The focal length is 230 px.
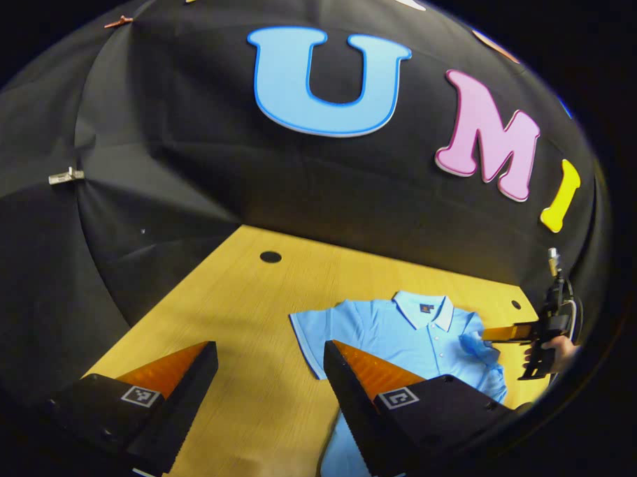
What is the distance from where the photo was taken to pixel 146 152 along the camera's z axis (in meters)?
0.42

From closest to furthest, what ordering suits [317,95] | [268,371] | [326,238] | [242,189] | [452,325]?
[268,371] < [317,95] < [452,325] < [242,189] < [326,238]

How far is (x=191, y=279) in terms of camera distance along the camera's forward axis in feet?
1.34

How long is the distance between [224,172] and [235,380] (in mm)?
500

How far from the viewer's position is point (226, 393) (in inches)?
8.42

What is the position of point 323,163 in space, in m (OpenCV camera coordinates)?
(0.015, -0.184, 0.469)

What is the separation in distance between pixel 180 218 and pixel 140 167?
0.20 metres

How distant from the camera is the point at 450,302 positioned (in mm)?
485

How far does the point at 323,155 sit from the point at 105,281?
0.71m

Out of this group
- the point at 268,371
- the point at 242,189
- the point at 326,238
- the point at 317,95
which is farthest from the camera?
the point at 326,238

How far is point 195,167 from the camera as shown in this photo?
0.48 m

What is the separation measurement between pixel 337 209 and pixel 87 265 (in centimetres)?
69.4

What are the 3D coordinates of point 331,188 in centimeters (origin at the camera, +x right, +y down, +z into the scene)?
(3.3, -13.0, 51.4)

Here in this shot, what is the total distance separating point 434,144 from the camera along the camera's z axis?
0.40m

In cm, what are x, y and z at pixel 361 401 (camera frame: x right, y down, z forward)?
(2.4, 8.0, 7.3)

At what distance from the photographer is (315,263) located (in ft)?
1.87

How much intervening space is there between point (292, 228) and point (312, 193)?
14.7cm

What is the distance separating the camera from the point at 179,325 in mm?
295

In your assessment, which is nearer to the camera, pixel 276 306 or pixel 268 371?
pixel 268 371

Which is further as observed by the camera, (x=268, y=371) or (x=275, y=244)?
(x=275, y=244)

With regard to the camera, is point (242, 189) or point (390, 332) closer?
point (390, 332)

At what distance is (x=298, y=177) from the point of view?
1.643ft

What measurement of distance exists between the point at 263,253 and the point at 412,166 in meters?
0.43
